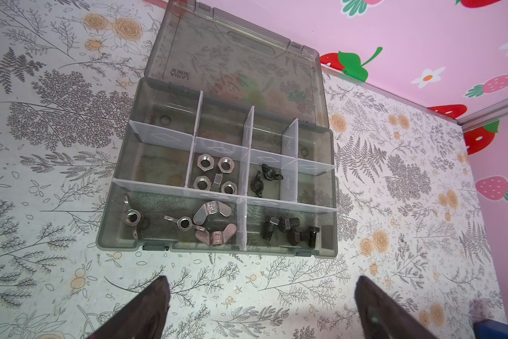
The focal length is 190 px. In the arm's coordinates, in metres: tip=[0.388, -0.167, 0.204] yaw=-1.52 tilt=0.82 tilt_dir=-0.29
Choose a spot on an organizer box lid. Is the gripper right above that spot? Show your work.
Organizer box lid: at (235, 58)
Where the gripper would land: (215, 256)
Offset right in the picture: about 0.014 m
Offset up in the picture: about 0.325 m
Picture right, in the arm's axes = (cos(yaw), sin(yaw)) = (cos(-1.52), sin(-1.52)) = (0.051, -0.999)
Picture up, in the arm's axes = (-sin(yaw), cos(yaw)) = (0.999, 0.051)
Move = offset right * picture right + offset up * picture up = 0.014 * (0.051, -0.999) + 0.325 * (0.999, 0.051) = (0.325, 0.003) m
Goal = tip + move = (0.388, -0.167) + (0.325, 0.003) = (0.713, -0.164) m
Length of the move = sqrt(0.325^2 + 0.003^2) = 0.325 m
Lined up (within 0.02 m)? 0.325 >= 0.02, so no
